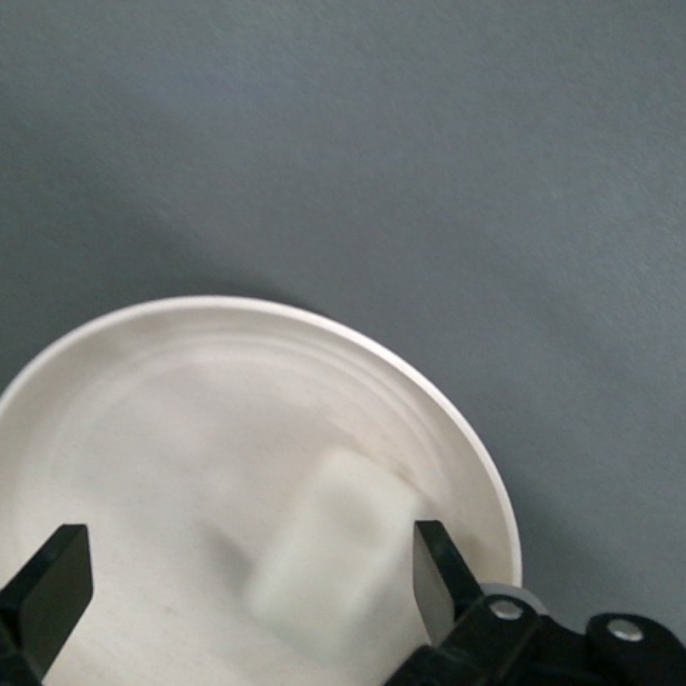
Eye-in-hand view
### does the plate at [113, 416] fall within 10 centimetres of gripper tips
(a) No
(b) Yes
b

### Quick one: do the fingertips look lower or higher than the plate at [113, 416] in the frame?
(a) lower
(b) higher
a

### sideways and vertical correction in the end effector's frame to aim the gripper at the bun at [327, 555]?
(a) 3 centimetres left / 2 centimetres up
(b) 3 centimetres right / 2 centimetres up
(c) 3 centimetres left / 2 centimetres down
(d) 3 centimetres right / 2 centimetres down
d

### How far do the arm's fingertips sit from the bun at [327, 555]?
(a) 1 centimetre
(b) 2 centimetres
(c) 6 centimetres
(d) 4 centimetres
c

